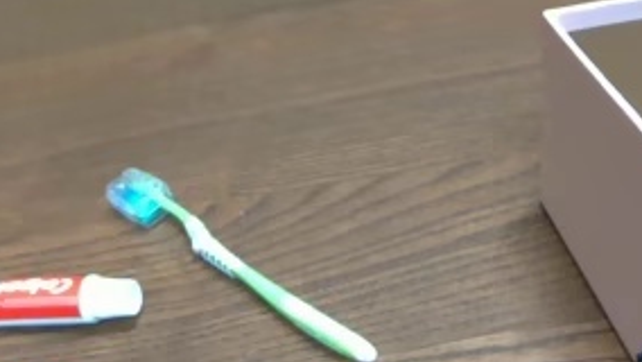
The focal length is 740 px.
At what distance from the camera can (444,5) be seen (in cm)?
56.5

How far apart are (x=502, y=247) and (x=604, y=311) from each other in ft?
0.18

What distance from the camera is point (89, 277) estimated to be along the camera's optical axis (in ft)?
1.13

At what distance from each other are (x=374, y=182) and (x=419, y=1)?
0.23 metres

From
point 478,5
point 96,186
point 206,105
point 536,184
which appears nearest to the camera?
point 536,184

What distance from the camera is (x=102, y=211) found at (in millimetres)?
418

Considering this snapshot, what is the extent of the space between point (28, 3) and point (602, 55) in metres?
0.46

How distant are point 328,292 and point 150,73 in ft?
0.92

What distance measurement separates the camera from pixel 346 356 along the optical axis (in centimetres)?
31.1

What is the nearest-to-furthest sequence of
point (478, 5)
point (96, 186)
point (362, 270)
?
1. point (362, 270)
2. point (96, 186)
3. point (478, 5)

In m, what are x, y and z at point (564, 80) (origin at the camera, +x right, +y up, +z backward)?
(0.096, 0.040, -0.295)

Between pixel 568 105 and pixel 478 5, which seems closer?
pixel 568 105

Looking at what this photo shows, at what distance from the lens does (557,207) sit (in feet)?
1.11

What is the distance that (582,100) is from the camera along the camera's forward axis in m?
0.28

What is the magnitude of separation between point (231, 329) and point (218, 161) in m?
0.14

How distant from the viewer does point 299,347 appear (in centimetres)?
32.0

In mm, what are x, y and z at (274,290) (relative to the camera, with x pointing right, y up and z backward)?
(-21, -49, -336)

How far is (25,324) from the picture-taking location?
13.52 inches

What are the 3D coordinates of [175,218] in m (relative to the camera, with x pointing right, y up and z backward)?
(-0.080, -0.020, -0.402)

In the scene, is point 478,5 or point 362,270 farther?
point 478,5

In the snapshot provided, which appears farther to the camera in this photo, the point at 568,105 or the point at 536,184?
the point at 536,184

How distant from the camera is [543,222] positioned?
1.181ft

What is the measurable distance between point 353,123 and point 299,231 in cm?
10.2
